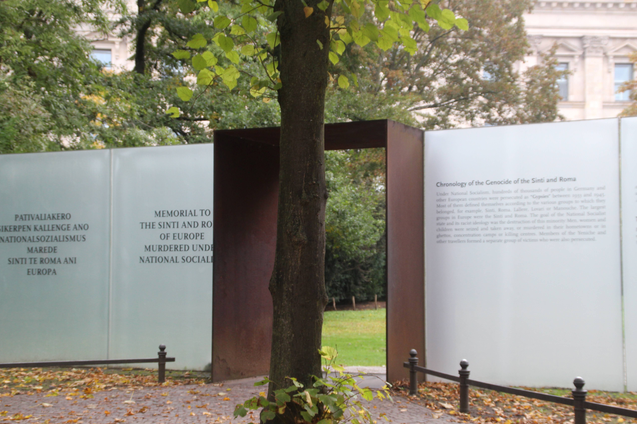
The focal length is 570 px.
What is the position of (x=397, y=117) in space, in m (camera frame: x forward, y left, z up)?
(17.49, -2.45, 2.93)

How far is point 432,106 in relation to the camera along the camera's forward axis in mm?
22080

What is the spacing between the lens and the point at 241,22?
5.07 meters

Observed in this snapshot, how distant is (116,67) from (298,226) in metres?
16.0

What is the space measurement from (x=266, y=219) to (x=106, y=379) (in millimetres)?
3208

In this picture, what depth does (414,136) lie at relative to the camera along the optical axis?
775 cm

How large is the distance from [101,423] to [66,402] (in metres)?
1.15

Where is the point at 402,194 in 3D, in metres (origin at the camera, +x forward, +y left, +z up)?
(7.51, -1.11, 0.23)

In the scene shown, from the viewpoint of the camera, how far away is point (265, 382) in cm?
404

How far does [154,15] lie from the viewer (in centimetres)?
1679

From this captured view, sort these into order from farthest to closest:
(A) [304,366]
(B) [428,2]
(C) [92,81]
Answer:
(C) [92,81], (B) [428,2], (A) [304,366]

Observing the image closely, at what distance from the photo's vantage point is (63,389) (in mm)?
7314

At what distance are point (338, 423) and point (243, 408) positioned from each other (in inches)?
28.5

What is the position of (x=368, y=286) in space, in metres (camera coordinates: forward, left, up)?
(25.00, -2.23, -3.27)

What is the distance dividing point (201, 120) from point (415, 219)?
9966 mm

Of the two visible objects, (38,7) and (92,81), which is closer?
(38,7)

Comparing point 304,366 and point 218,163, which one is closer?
point 304,366

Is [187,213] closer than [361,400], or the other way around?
[361,400]

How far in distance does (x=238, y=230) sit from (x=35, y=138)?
5.52 m

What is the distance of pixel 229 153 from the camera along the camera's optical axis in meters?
8.09

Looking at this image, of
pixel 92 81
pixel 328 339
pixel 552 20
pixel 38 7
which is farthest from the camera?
pixel 552 20

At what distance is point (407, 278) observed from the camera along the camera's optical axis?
24.6 ft

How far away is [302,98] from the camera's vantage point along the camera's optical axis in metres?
4.43
